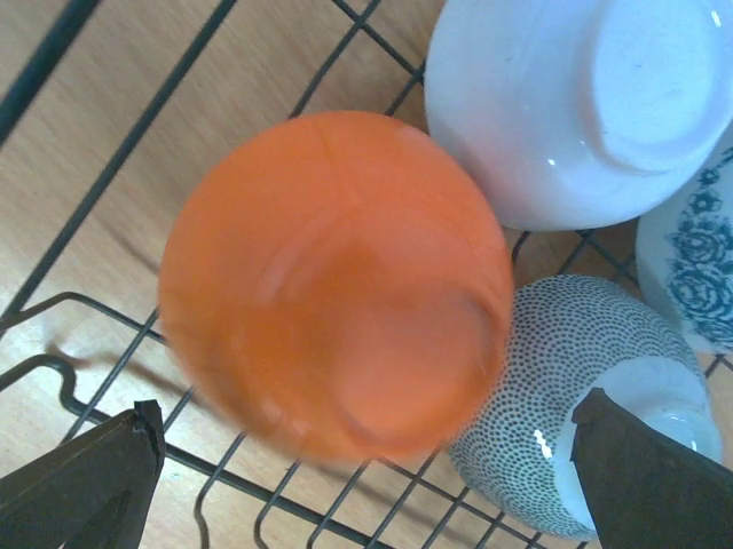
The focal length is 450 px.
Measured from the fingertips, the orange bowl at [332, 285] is 34 mm away.
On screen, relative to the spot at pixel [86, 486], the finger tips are higher.
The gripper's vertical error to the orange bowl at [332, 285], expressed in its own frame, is 22 mm up.
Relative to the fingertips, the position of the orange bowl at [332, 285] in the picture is higher.
